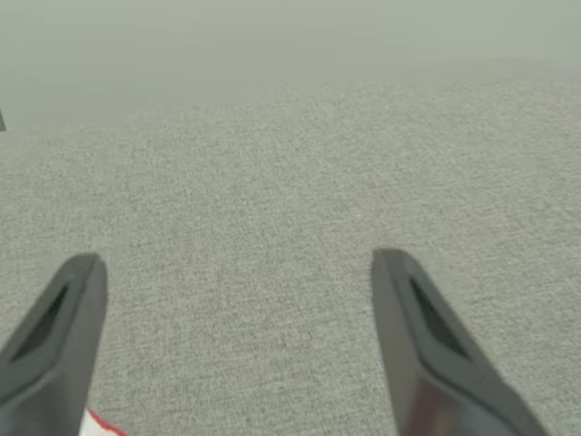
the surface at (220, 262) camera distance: 29 cm
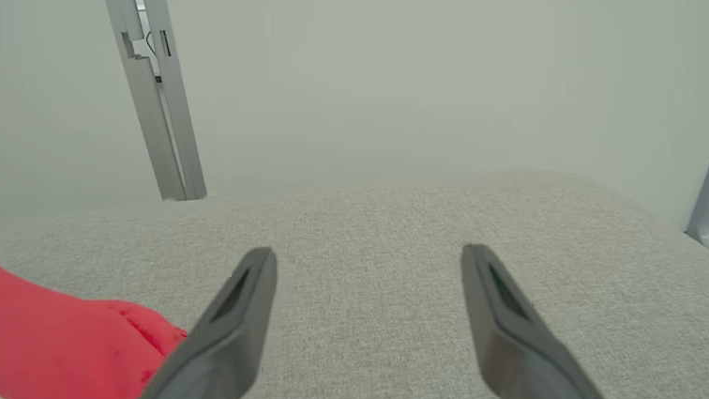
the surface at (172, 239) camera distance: 39 cm
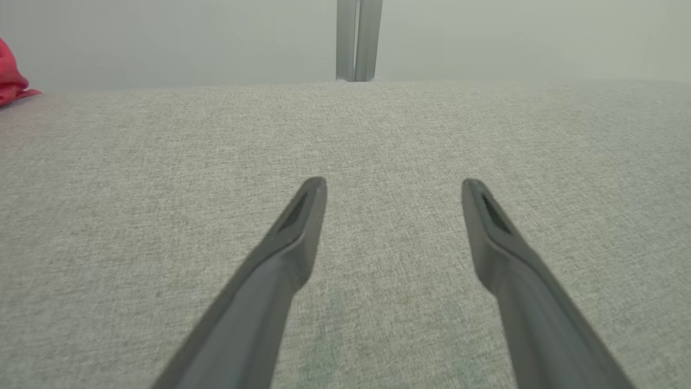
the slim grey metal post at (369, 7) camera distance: 55 cm
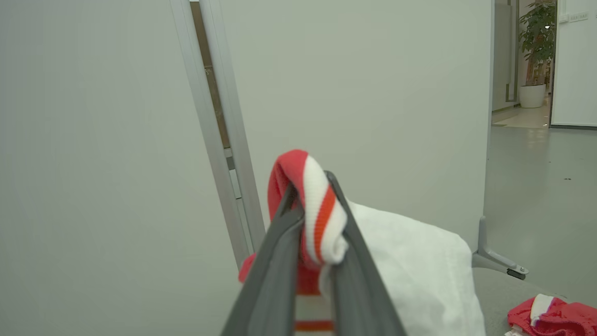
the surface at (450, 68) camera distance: 80 cm
